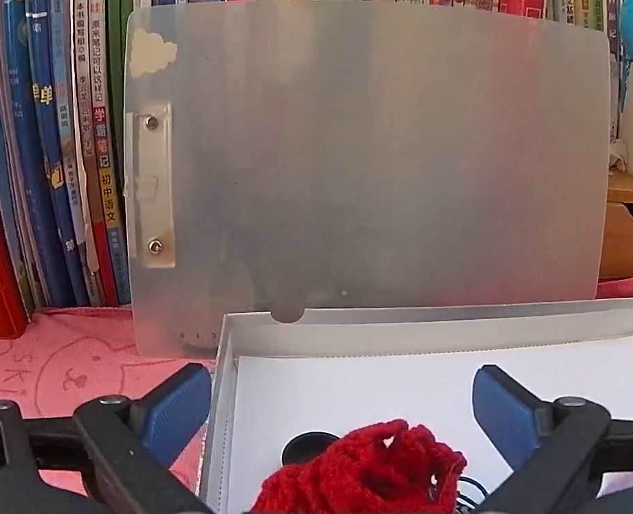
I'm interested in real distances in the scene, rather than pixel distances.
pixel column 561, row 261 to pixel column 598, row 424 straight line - 27 cm
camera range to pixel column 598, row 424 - 9 cm
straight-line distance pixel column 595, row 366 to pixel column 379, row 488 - 22 cm
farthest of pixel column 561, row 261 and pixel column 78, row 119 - pixel column 561, row 261
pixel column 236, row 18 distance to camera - 28 cm
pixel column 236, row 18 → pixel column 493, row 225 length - 21 cm
